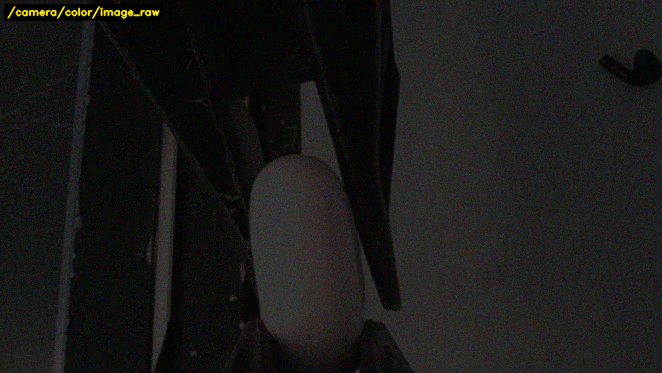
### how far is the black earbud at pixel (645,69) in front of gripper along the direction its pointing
Roughly 0.193 m

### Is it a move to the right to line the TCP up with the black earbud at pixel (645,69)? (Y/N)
Y

